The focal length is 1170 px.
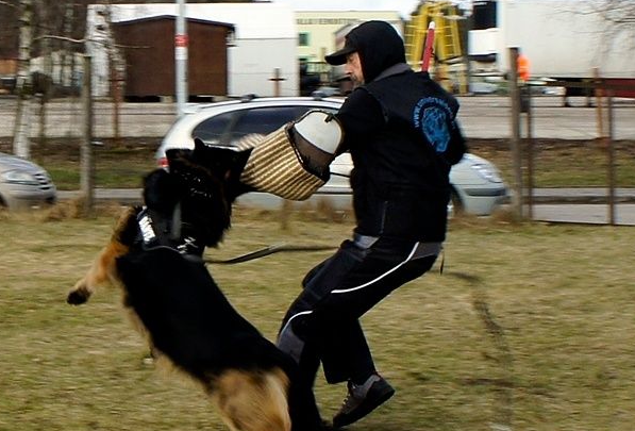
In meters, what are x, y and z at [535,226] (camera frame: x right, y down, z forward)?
(2.21, 0.11, 11.76)

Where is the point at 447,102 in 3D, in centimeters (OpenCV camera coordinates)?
(49, -42, 439)

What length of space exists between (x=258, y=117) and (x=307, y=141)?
8.29 meters

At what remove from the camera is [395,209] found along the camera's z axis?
4.33 metres

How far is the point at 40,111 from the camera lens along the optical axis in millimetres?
18541

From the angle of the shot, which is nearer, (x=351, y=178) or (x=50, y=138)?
(x=351, y=178)

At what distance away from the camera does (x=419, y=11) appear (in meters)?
42.4

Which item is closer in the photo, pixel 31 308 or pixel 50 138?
pixel 31 308

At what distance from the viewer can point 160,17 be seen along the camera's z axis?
3212 cm

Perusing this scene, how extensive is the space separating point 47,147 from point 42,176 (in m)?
4.79

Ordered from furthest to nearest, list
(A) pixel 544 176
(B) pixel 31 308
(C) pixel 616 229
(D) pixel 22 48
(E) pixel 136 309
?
(D) pixel 22 48, (A) pixel 544 176, (C) pixel 616 229, (B) pixel 31 308, (E) pixel 136 309

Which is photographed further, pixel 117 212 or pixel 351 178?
pixel 117 212

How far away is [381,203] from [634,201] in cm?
1248

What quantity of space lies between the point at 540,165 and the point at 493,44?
24.5m

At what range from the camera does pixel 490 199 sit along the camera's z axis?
1245 cm

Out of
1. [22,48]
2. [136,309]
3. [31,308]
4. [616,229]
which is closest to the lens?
[136,309]

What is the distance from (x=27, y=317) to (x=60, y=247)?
2799 millimetres

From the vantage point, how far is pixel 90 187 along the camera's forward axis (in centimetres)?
1206

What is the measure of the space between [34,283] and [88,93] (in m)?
5.46

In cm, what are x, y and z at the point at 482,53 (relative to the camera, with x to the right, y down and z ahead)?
(590, -578, 4168)

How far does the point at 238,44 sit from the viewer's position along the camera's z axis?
3532 cm

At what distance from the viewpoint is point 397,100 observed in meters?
4.22

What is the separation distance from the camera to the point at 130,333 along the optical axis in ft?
21.8
